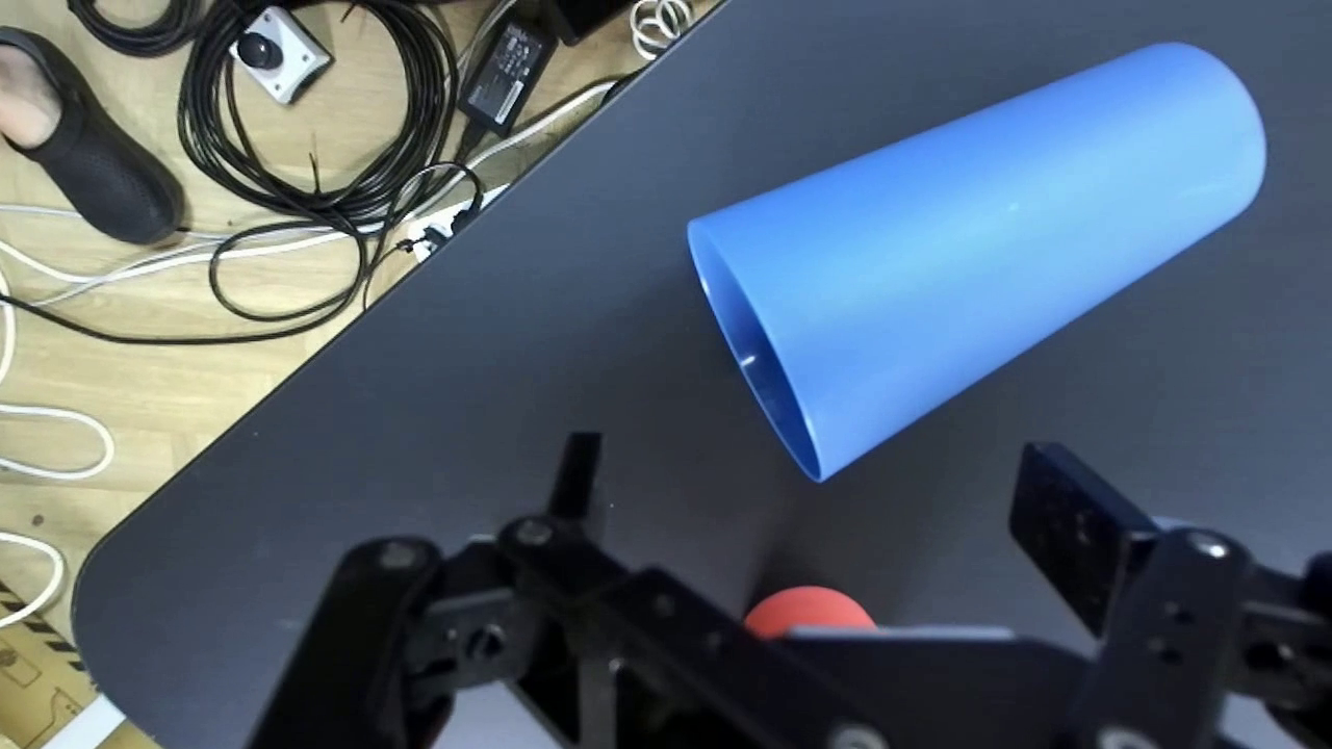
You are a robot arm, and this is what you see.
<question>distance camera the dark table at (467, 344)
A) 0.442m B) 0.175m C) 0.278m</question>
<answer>C</answer>
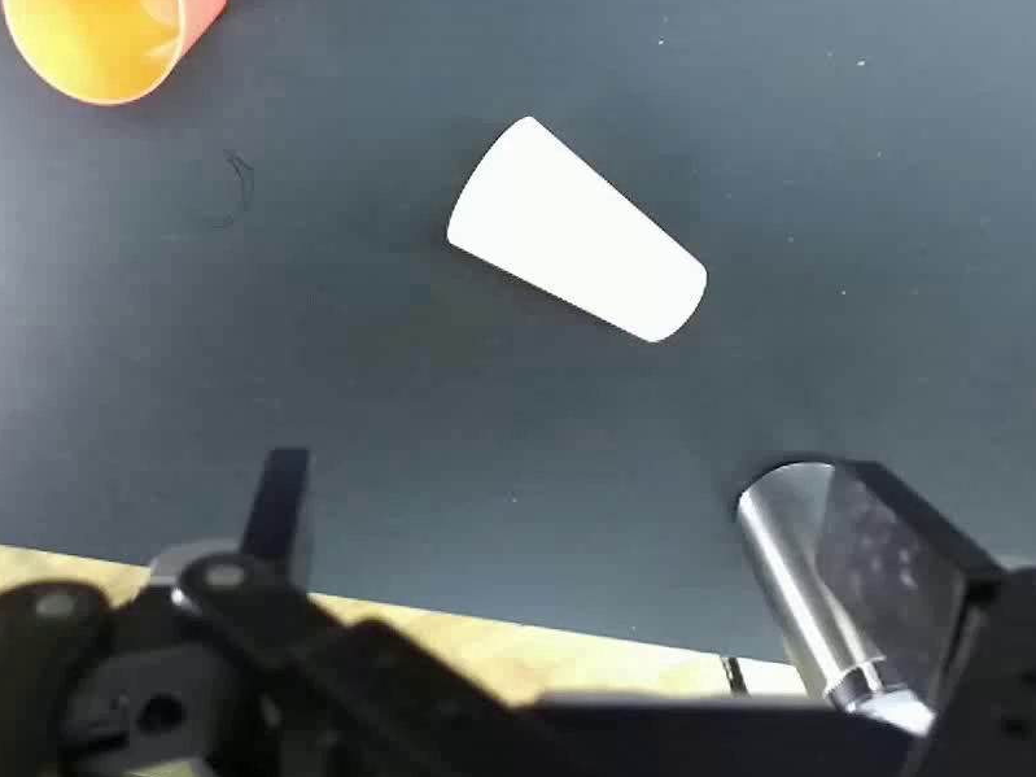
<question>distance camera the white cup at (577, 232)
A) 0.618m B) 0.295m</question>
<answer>A</answer>
